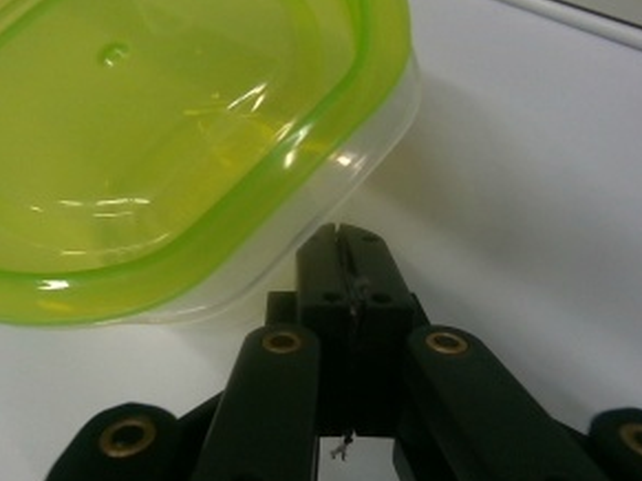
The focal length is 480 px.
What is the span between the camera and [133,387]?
12.0 centimetres

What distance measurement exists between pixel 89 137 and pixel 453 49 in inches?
4.75

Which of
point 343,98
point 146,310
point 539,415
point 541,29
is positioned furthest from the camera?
point 541,29

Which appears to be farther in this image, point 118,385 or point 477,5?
point 477,5

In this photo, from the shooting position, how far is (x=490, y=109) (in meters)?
0.142

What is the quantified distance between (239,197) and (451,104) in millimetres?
72

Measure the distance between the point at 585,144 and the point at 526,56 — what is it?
35 millimetres

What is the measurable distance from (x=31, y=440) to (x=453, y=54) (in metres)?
0.163

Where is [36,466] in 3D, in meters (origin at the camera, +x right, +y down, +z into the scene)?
(-0.071, 0.057, 0.114)

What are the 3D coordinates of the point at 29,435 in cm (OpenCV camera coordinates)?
(-7.5, 5.0, 11.8)

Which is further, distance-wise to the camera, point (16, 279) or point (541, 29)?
point (541, 29)

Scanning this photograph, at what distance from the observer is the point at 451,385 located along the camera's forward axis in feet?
0.208

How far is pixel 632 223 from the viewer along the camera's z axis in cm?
12.2

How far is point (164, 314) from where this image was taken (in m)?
0.109

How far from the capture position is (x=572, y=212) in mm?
125

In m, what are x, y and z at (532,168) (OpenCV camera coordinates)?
(0.056, -0.019, 0.132)

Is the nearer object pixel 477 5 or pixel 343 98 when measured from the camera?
pixel 343 98

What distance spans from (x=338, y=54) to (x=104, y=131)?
0.080m

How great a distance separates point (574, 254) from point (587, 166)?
1.03 inches

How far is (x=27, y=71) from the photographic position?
17.0 cm

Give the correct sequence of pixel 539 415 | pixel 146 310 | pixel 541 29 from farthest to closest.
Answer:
pixel 541 29 > pixel 146 310 > pixel 539 415

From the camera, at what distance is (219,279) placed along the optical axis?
107mm

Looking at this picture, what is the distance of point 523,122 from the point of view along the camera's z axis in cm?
13.9
